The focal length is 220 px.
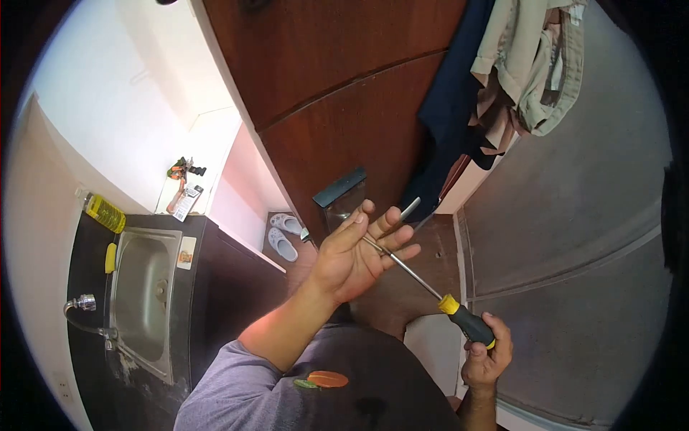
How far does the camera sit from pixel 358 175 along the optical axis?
27.3 cm

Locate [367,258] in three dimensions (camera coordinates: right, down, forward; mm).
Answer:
(31, 50, 269)

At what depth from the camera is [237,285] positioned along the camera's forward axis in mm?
668

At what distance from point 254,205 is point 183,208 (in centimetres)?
76.2

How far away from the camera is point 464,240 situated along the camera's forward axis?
117.9 cm

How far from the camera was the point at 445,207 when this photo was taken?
4.601 ft

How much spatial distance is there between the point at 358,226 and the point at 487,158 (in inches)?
22.35

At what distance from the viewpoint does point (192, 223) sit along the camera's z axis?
0.484m

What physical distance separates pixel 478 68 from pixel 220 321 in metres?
0.839

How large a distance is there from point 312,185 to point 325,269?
9.7 cm

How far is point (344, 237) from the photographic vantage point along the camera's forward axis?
253 mm

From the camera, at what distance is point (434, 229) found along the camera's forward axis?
135.6cm

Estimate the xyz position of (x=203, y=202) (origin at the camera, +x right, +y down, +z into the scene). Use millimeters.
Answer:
(-368, -41, 500)

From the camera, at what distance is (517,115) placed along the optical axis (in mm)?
243

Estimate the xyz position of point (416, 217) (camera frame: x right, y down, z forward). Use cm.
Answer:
(20.8, -0.2, 59.9)

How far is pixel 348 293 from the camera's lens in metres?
0.264

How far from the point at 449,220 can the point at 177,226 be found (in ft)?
4.895

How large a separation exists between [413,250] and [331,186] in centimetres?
12.5
